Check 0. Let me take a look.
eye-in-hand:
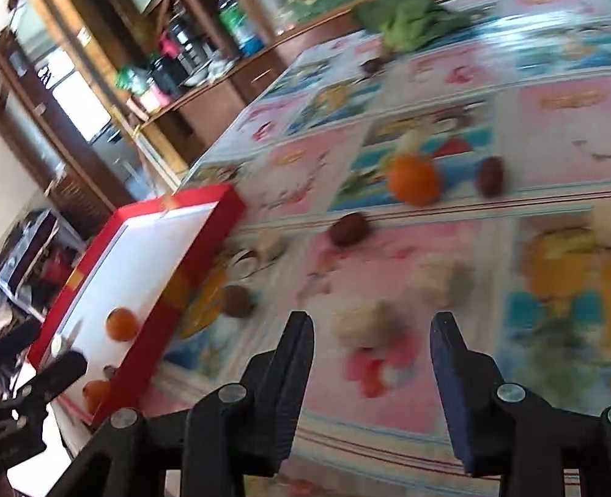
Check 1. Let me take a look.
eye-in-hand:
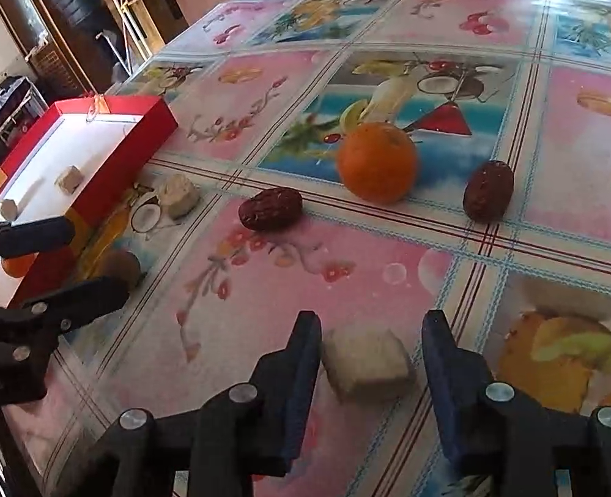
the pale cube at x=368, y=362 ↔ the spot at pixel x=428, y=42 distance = 9 in
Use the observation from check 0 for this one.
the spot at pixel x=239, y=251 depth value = 13 in
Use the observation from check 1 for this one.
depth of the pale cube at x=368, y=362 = 4 in
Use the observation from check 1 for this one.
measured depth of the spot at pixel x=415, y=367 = 5 in
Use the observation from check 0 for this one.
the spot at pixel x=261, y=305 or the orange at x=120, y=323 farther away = The orange at x=120, y=323
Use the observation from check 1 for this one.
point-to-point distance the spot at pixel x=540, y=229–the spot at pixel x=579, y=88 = 4 in
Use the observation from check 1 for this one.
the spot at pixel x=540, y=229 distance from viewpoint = 5 in
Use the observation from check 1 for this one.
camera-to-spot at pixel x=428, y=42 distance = 9 in
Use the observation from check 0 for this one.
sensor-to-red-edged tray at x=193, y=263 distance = 13 in
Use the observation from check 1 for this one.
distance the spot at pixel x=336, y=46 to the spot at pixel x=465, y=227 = 8 in
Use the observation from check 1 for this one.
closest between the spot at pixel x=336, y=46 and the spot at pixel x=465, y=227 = The spot at pixel x=465, y=227
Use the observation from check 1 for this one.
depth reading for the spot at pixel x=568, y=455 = 2 in
